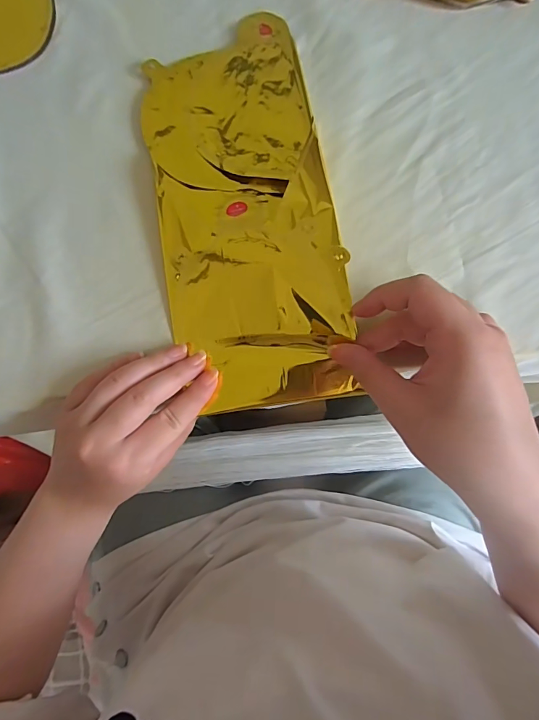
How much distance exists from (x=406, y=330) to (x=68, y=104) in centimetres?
30.4

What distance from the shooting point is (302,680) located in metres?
0.255

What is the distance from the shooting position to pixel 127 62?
31.5cm

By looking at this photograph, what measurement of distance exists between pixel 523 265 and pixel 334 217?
0.132m

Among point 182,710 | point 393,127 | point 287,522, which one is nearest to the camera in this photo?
point 182,710

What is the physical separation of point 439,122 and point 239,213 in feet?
0.524

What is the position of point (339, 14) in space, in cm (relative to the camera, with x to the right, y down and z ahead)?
(5.3, -26.0, 31.1)

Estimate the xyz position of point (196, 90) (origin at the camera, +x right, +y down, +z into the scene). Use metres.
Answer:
(-0.055, -0.203, 0.309)

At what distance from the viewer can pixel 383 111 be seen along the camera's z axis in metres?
0.300

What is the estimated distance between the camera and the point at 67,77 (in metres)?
0.318

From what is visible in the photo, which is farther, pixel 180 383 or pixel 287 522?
pixel 287 522

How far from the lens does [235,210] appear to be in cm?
28.6

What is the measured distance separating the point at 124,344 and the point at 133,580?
11.75 inches

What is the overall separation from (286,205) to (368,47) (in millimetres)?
144

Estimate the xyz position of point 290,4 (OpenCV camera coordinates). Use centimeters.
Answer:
(1.6, -27.2, 31.6)

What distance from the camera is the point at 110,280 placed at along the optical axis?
29.2cm

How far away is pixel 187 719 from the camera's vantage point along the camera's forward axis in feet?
0.793

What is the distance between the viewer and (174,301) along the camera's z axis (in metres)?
0.286

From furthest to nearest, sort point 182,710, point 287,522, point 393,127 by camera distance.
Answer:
point 287,522 → point 393,127 → point 182,710

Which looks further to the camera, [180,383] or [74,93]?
[74,93]

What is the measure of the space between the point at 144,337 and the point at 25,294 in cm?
9.4

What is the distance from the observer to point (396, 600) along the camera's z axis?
12.46 inches

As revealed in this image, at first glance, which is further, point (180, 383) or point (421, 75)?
point (421, 75)
